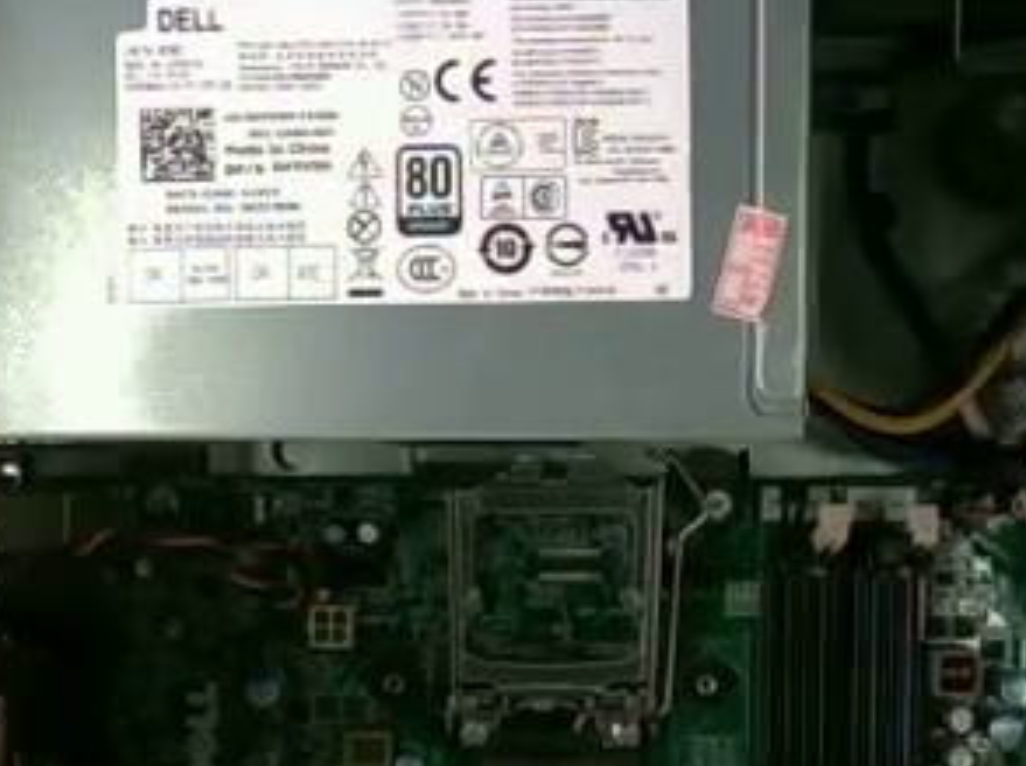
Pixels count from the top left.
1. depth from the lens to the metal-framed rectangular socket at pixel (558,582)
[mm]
331 mm
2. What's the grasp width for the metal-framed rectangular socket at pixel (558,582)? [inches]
2.0 in
